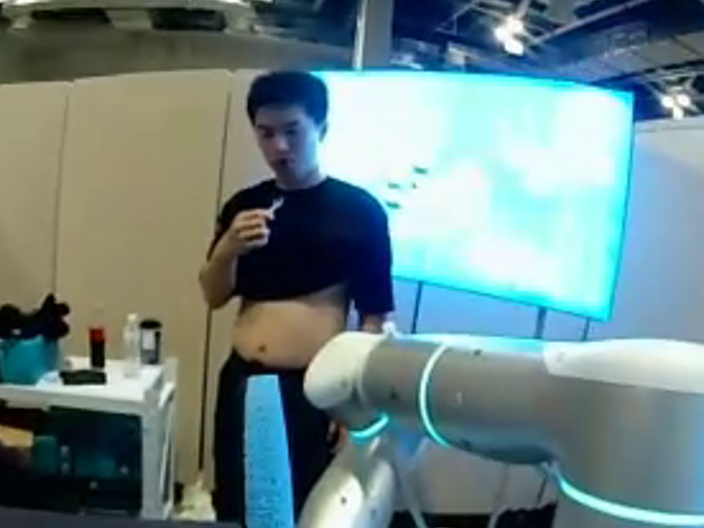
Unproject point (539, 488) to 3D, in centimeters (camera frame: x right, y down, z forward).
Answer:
(91.0, 100.6, 226.8)

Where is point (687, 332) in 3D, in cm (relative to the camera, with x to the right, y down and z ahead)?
(159.2, 24.2, 218.0)

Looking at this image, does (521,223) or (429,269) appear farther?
(429,269)

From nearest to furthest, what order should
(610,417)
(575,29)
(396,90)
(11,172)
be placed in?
1. (610,417)
2. (396,90)
3. (11,172)
4. (575,29)

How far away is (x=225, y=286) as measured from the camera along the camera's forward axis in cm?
138.3

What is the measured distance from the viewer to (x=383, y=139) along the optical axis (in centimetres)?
163.7

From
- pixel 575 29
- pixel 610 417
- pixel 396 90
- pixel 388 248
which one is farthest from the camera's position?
pixel 575 29

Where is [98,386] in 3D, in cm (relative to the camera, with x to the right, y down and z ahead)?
(-86.5, 40.0, 166.2)

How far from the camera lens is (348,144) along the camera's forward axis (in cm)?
168.7

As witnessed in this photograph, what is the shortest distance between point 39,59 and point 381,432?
7113 millimetres

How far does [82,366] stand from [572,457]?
6.293ft

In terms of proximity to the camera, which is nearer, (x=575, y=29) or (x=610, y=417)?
(x=610, y=417)

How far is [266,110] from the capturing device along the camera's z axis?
4.357ft

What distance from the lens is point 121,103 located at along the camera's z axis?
2059mm

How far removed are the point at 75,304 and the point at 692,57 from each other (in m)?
6.94

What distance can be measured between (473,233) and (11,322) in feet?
5.13

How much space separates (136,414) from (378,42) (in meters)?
4.69

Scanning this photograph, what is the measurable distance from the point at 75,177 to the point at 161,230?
1.571 feet

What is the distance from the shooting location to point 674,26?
470.4 cm

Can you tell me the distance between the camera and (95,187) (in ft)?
6.78

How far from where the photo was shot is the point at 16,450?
1.29 meters

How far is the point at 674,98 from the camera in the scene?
5.82 m
